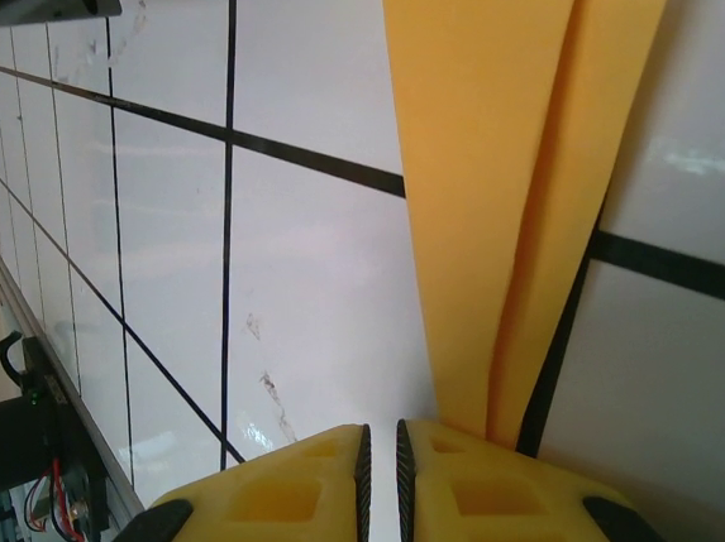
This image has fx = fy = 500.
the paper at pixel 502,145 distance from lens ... 70 mm
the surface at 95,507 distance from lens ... 327 mm
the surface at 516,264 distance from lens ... 74 mm
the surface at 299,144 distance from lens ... 112 mm
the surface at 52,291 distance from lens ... 362 mm
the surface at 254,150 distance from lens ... 127 mm
